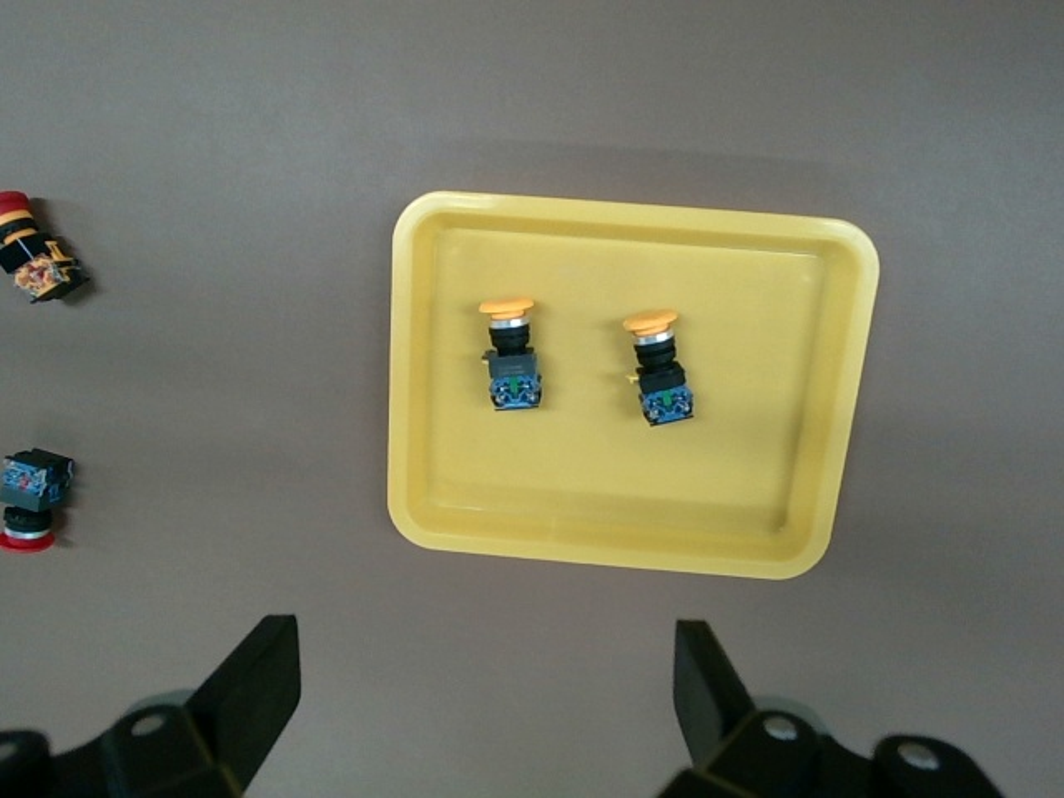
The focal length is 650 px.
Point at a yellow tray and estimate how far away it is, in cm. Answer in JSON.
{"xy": [729, 489], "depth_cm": 50.0}
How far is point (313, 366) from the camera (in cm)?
49.7
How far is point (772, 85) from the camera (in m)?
0.433
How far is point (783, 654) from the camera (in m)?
0.527
